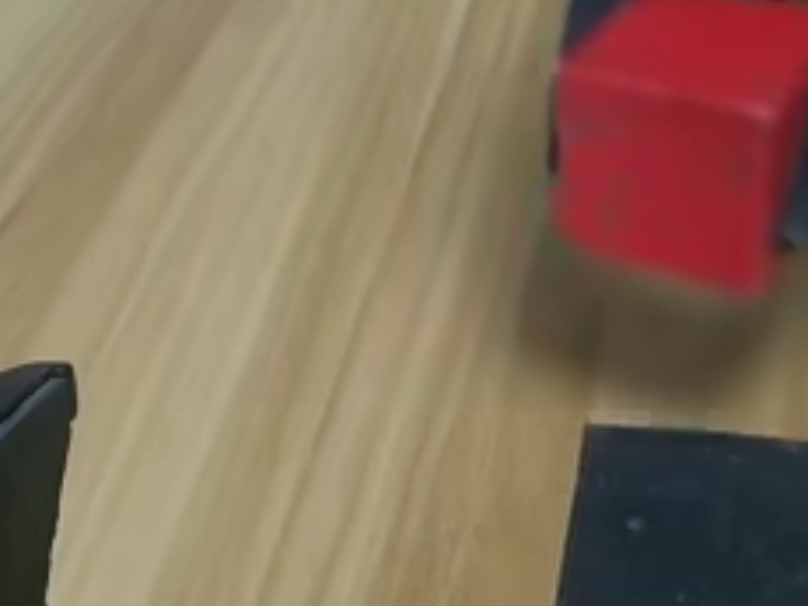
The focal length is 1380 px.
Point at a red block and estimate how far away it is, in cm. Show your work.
Position in the image: (687, 99)
Edges: (559, 90), (798, 155)
Span in the image = √((798 - 559)² + (155 - 90)²) = 248 px
Physical span ≈ 4.4 cm
Distance from the camera = focal length · physical span / span in the image = 1380 · 4.4 / 248 = 24.5 cm
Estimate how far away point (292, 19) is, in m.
0.44
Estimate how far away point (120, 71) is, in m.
0.43
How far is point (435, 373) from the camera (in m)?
0.30
